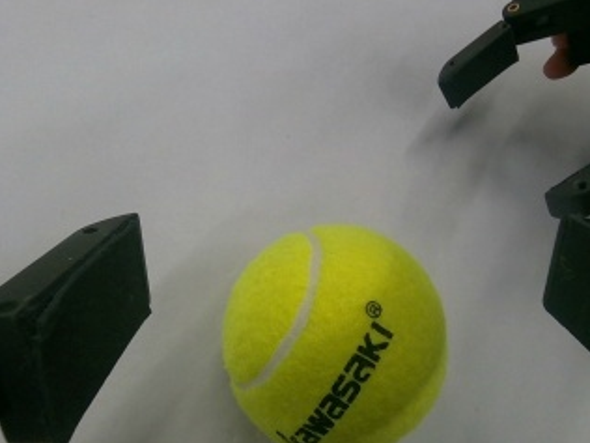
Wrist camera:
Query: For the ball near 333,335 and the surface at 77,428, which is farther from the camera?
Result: That would be the surface at 77,428.
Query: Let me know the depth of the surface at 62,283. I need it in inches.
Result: It's roughly 2.7 in from the lens.
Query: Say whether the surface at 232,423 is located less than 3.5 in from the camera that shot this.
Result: no
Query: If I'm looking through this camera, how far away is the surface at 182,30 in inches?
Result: 8.5 in, roughly.
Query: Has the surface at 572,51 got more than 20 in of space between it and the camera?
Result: no
